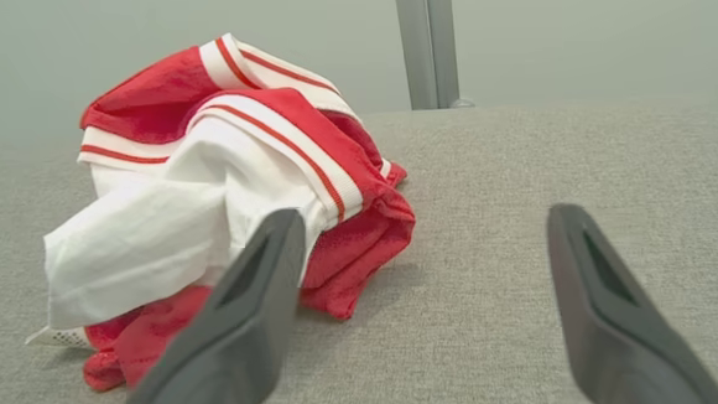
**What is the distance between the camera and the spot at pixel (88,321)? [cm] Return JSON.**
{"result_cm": 24.9}

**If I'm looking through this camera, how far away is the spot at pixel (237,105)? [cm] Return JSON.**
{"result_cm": 27.4}

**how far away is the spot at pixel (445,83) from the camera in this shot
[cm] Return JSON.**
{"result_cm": 84.0}

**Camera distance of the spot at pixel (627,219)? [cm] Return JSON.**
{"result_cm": 32.0}

